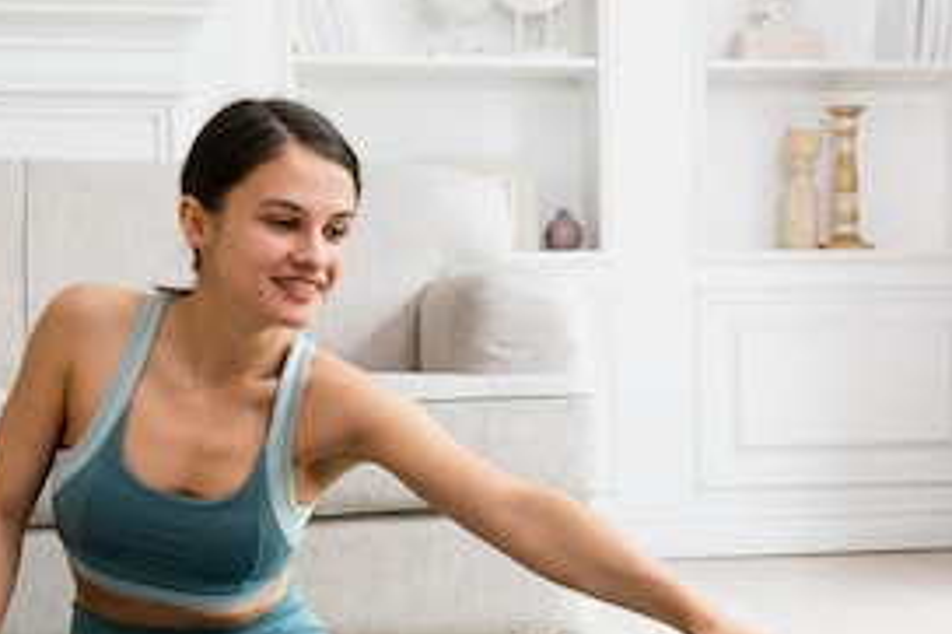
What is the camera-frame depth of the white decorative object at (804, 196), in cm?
498.0
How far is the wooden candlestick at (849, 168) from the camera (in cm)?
499.2
